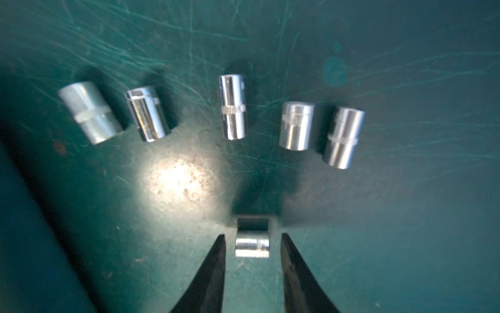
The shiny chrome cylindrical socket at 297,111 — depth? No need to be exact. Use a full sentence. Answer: The shiny chrome cylindrical socket at 297,111 sits 7 cm from the camera.
